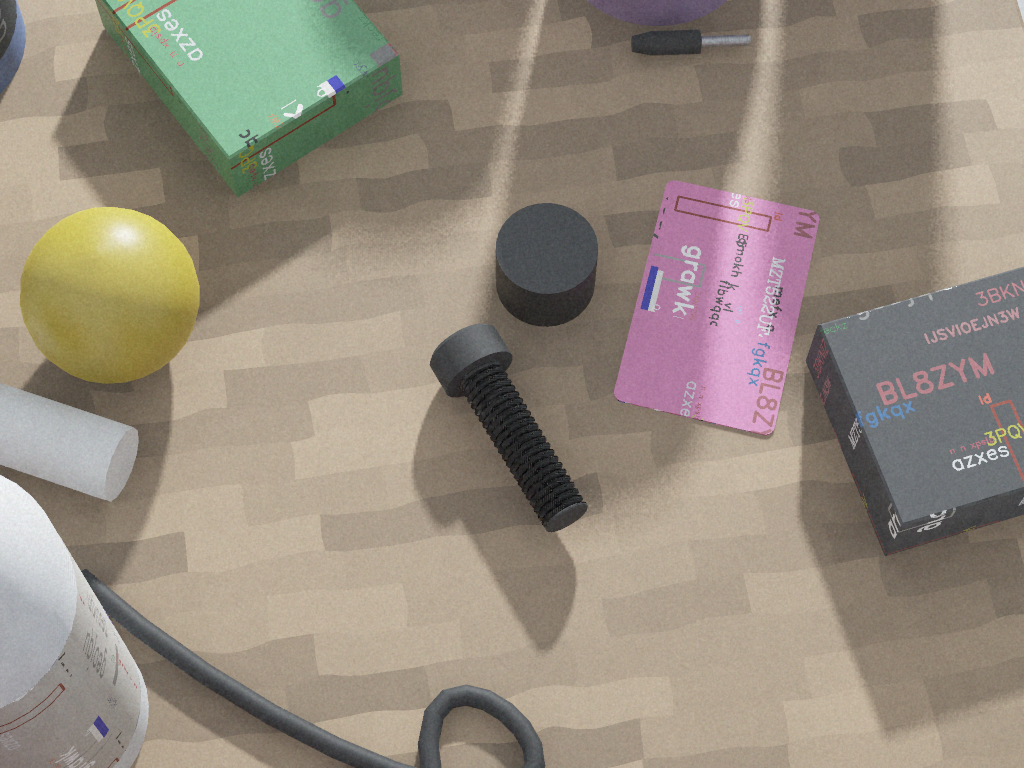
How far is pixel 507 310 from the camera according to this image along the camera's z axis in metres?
0.669

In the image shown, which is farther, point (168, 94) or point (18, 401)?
point (168, 94)

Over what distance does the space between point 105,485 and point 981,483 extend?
0.272 m

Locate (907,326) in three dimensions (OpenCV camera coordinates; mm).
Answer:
(126, -18, 636)

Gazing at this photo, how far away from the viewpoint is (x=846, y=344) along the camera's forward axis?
63.3 cm

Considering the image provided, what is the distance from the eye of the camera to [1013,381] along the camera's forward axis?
2.060 ft

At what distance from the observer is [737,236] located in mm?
681

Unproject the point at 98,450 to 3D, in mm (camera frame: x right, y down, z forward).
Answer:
(-129, 21, 621)

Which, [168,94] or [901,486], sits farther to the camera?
[168,94]

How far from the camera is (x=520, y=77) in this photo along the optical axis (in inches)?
27.83

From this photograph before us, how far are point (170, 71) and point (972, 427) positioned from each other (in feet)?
0.955

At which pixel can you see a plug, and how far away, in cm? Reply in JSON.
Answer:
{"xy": [682, 42], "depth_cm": 70.4}

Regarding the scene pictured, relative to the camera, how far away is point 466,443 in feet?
2.133

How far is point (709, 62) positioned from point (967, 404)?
16.5cm

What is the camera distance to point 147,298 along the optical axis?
616 millimetres

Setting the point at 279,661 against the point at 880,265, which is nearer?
the point at 279,661

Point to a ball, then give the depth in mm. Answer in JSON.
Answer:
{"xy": [109, 295], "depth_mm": 611}

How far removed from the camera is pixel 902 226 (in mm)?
684

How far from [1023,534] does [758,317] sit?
112 mm
